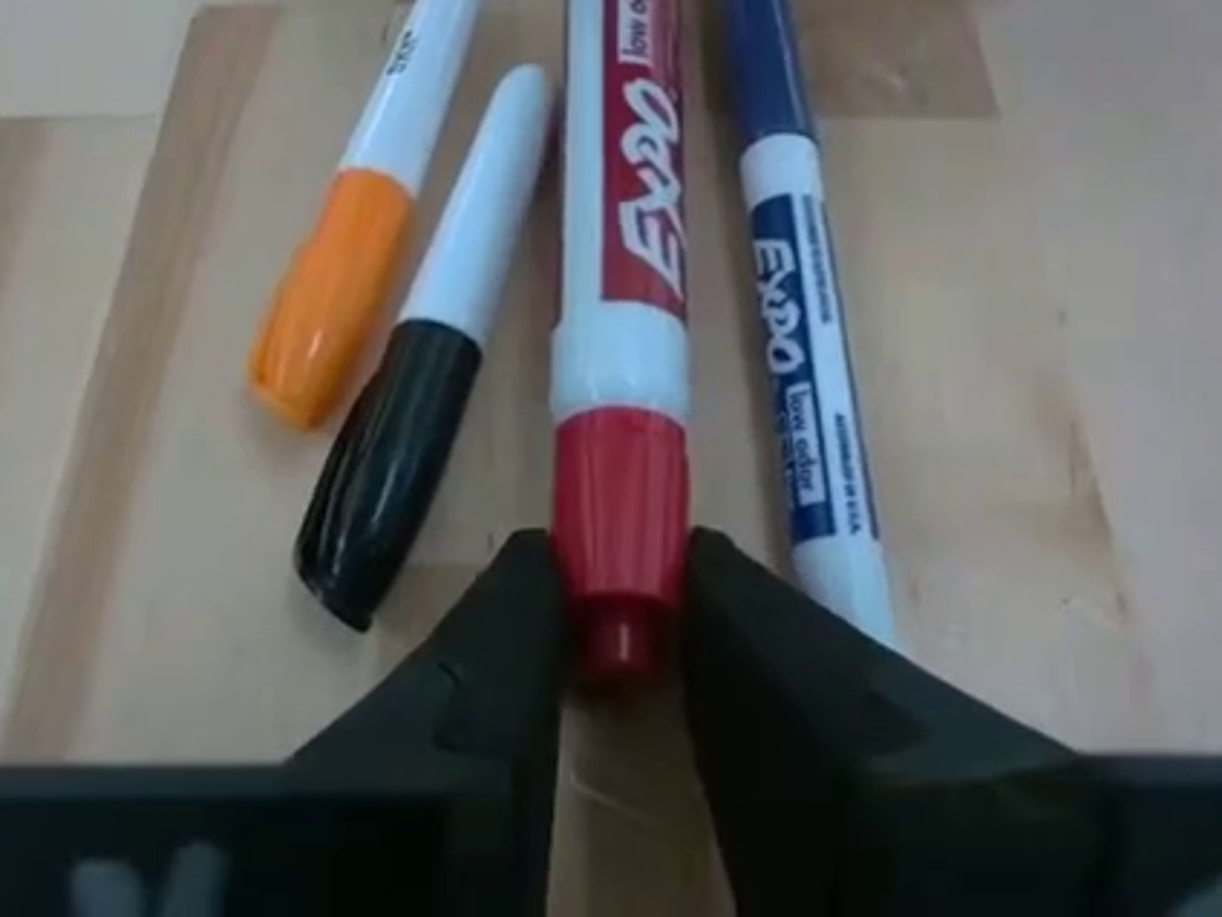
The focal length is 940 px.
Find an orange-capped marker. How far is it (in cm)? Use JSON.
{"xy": [335, 284], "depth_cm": 12.2}
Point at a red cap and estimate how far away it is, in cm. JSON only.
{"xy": [623, 468], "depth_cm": 10.1}
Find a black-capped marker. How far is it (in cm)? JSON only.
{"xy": [387, 465], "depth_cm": 11.1}
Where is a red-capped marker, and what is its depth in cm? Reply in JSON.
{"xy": [618, 350], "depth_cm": 10.7}
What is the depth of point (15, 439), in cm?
12.5
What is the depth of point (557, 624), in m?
0.087
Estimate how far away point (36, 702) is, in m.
0.109
